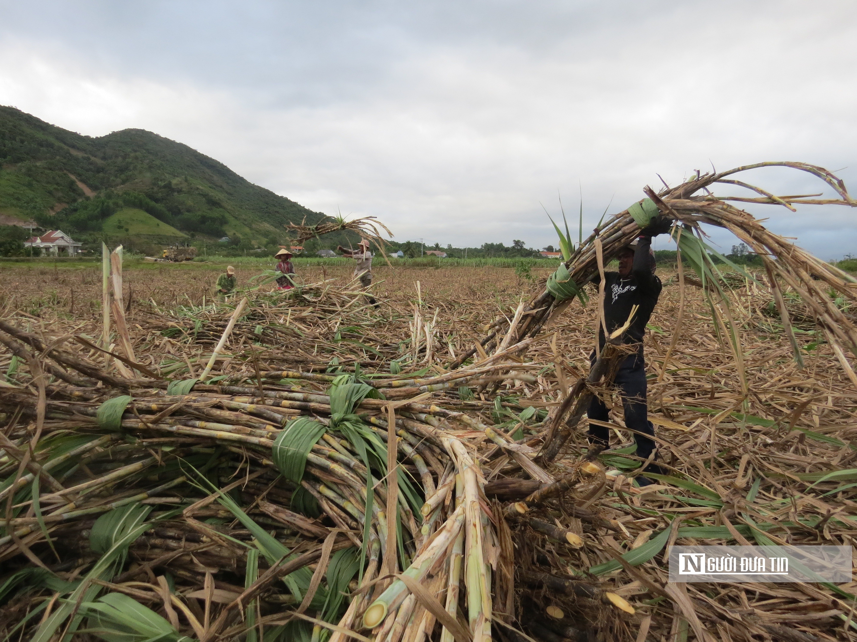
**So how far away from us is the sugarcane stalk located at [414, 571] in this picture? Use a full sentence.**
Looking through the camera, the sugarcane stalk located at [414, 571] is about 1.20 meters away.

